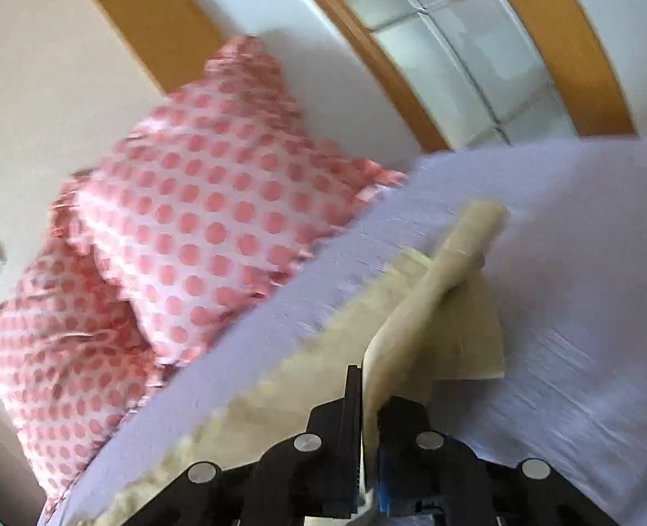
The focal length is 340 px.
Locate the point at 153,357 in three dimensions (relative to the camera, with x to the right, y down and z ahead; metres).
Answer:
(-0.290, 0.150, 0.509)

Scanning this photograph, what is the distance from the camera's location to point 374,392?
0.313ft

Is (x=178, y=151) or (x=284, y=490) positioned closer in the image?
(x=284, y=490)

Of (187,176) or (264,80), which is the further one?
(264,80)

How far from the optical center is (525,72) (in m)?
1.07

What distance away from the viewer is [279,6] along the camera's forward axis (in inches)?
21.61

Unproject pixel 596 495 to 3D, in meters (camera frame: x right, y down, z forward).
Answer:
(0.079, 0.068, 0.059)

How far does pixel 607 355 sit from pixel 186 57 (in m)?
0.72

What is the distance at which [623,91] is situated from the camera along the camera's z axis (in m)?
0.84

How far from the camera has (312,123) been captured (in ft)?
2.02

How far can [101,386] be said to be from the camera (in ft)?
1.51

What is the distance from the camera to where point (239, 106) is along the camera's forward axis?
18.10 inches

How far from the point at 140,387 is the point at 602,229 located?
1.952 feet

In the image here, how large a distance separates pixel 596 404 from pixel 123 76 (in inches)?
30.72

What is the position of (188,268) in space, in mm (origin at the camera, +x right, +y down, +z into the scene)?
(-175, 5, 422)

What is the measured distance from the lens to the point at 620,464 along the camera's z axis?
60 millimetres

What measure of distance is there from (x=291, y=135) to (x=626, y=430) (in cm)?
49.5

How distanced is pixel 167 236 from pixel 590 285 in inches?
17.62

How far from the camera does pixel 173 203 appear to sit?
424 millimetres

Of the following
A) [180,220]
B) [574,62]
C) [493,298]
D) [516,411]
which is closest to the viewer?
[516,411]

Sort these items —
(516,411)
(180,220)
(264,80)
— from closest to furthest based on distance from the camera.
(516,411), (180,220), (264,80)

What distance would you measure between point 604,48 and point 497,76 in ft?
1.62

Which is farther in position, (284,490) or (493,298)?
(493,298)
